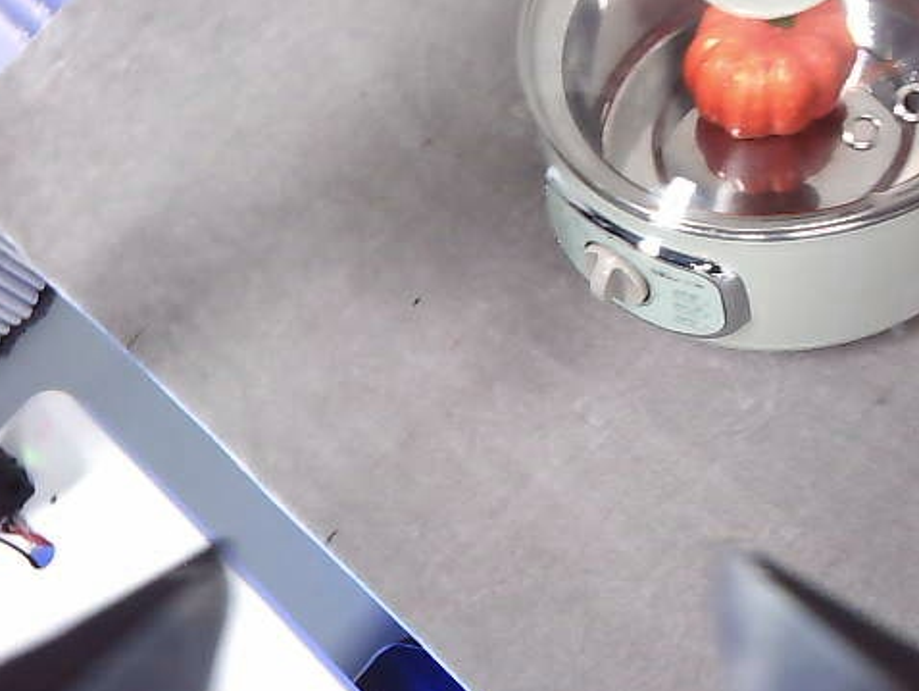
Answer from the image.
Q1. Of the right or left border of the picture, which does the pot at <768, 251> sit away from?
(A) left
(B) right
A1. (A)

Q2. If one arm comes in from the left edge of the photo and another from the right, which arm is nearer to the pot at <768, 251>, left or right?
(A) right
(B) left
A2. (A)

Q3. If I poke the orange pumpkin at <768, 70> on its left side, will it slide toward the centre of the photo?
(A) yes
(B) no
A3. (B)

